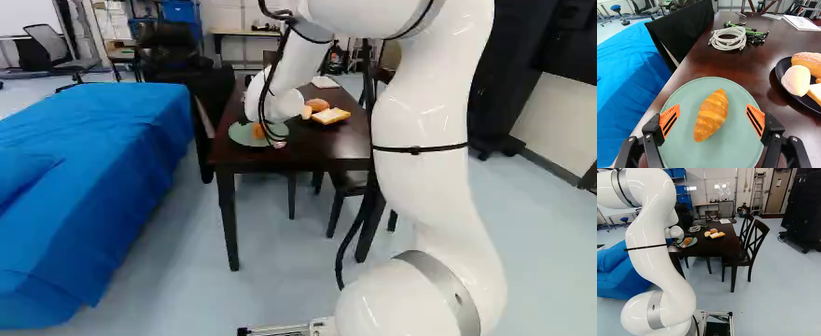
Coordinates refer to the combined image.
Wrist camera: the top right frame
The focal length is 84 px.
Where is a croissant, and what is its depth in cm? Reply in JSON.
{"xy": [711, 115], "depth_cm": 18.2}
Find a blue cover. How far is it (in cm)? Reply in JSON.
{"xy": [628, 91], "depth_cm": 63.0}
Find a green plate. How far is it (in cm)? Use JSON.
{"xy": [712, 154], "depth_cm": 17.2}
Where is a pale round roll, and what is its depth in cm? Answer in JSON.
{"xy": [796, 80], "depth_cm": 22.6}
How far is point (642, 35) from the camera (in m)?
1.008
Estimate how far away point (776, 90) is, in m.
0.267
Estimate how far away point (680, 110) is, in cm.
22.4
